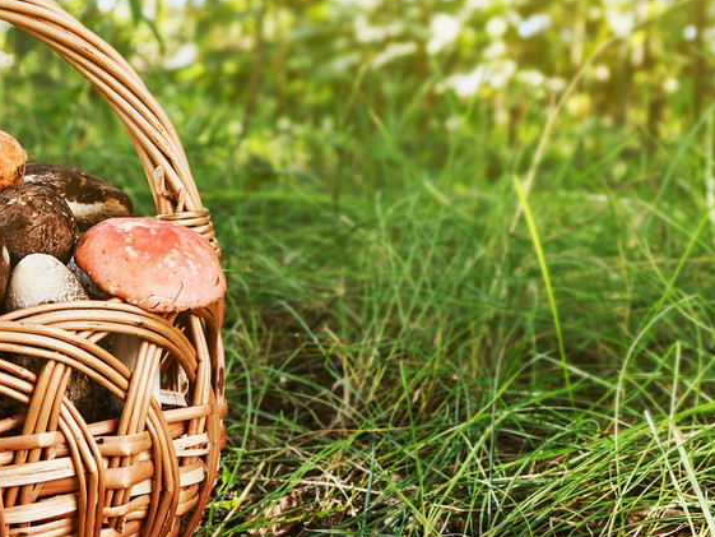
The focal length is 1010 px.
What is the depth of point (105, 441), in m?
0.463
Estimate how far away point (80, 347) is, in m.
0.450
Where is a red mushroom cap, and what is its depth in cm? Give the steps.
Pixel: (151, 264)
Edge pixels: (78, 244), (223, 283)
Apparent size = sqrt((223 - 78)**2 + (283 - 244)**2) = 150 px
True size ~ 7.3 cm
Distance = focal length * true size / apparent size = 1010 * 7.3 / 150 = 49.2 cm
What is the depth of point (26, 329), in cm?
43.7
